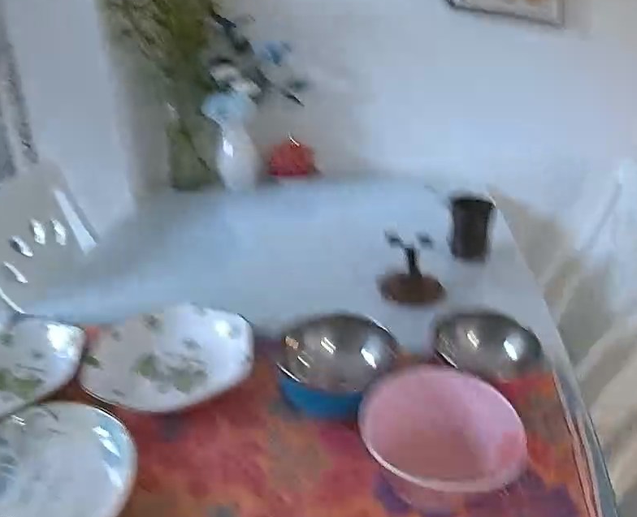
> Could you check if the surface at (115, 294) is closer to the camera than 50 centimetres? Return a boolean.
false
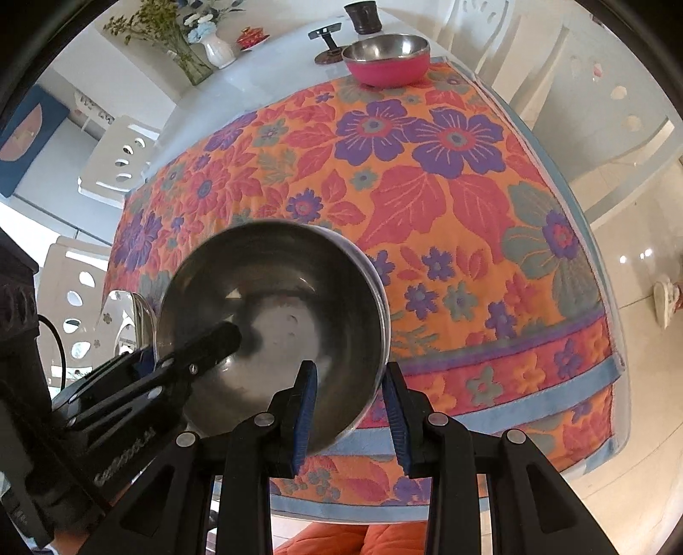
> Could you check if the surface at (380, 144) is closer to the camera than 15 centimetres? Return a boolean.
false
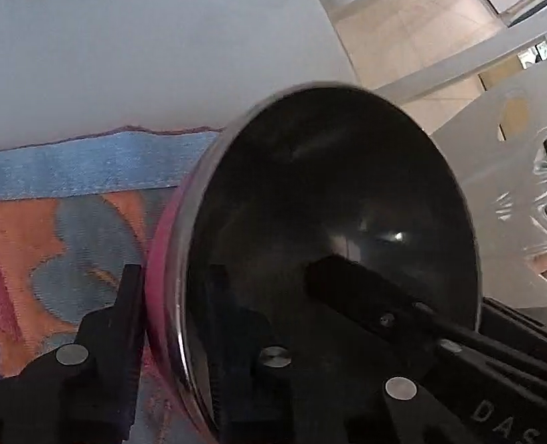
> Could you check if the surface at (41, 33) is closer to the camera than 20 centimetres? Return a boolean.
true
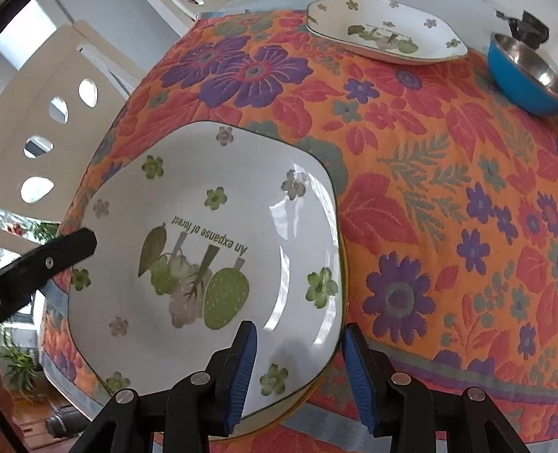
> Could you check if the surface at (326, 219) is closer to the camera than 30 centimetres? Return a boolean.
true
